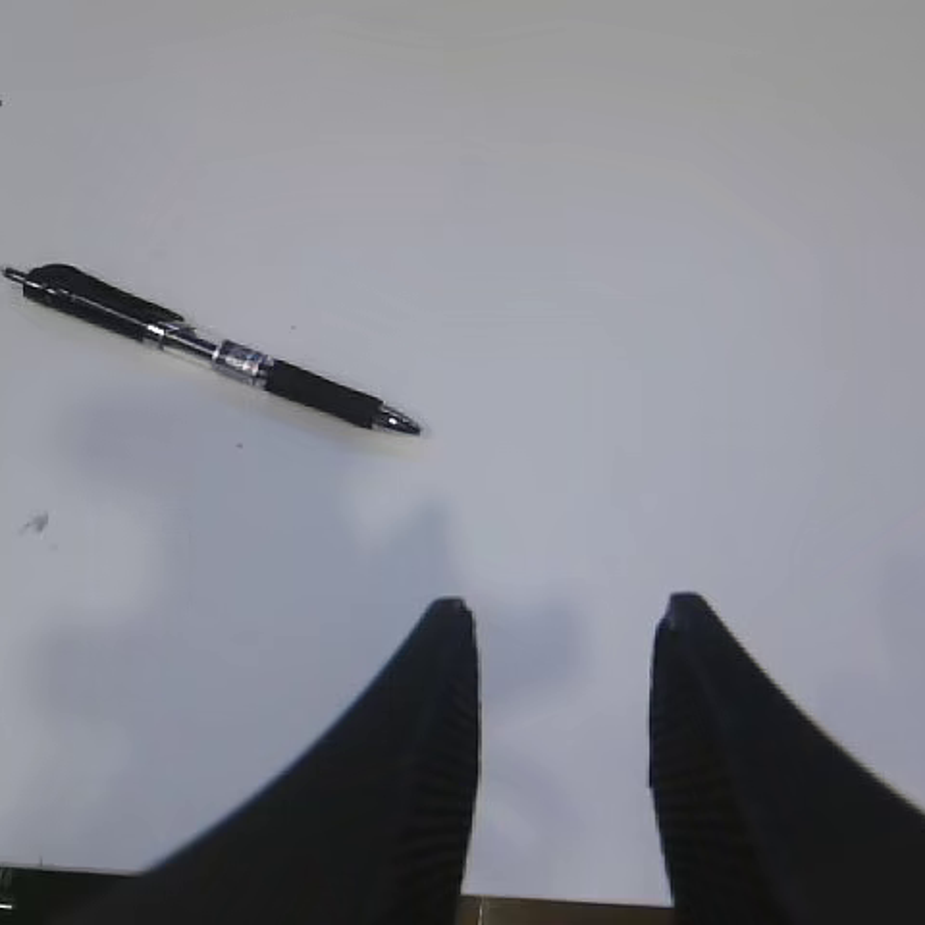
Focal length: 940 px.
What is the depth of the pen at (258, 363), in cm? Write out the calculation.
Actual span: about 14.8 cm
Endpoints: (11, 268), (419, 425)
Apparent span = sqrt((419 - 11)^2 + (425 - 268)^2) = 437 px
Distance from the camera = focal length * actual span / apparent span = 940 * 14.8 / 437 = 31.8 cm
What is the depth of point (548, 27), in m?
0.41
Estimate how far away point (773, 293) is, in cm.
38.3
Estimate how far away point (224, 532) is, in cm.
30.9
